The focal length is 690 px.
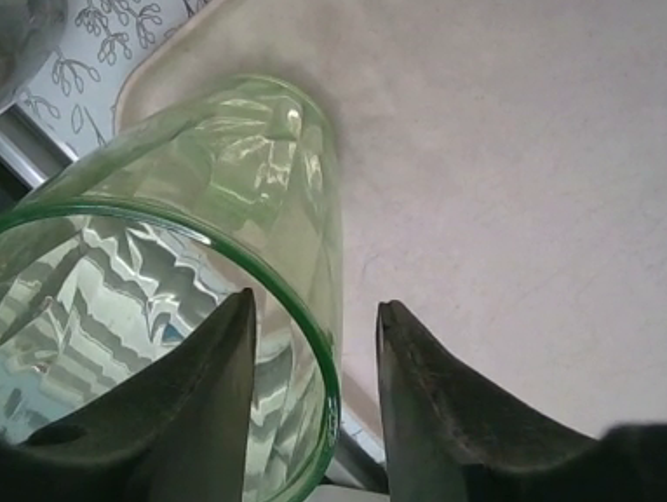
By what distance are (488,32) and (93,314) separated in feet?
0.51

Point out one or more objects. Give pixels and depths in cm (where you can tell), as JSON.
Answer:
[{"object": "green glass", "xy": [147, 314]}, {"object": "tray", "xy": [599, 122], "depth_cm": 23.9}]

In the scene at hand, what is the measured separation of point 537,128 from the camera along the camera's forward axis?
0.24 m

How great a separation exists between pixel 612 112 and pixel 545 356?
0.344ft

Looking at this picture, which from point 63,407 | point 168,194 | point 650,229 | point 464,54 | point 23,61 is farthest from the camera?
point 650,229

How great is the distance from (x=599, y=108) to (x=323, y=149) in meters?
0.10

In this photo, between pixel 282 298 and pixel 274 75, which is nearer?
pixel 282 298

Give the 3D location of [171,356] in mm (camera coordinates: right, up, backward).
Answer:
(-25, -16, -107)

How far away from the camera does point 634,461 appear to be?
0.04 m

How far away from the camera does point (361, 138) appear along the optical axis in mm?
248

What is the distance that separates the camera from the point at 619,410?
0.30 metres

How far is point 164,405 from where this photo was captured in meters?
0.09

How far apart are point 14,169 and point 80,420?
0.21 m

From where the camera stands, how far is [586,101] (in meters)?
0.24

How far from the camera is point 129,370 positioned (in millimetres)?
175

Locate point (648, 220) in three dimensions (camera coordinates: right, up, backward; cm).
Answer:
(11.7, 1.1, -25.6)

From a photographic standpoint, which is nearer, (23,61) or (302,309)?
(302,309)

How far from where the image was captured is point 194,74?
0.24m
